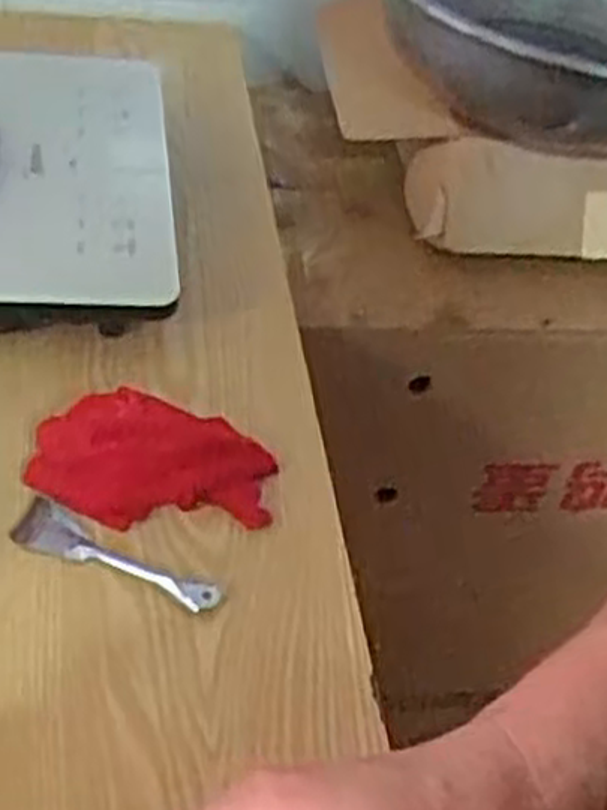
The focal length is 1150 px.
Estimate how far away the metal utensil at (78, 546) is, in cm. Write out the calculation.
Edge pixels: (21, 516), (205, 612)
True span ~ 11.2 cm
Span in the image = sqrt((205 - 21)**2 + (612 - 516)**2) = 208 px
Depth = focal length * true span / span in the image = 1150 * 11.2 / 208 = 61.9 cm
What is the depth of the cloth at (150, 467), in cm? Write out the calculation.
Edge pixels: (34, 437), (272, 516)
True span ~ 14.5 cm
Span in the image = sqrt((272 - 34)**2 + (516 - 437)**2) = 251 px
Depth = focal length * true span / span in the image = 1150 * 14.5 / 251 = 66.4 cm
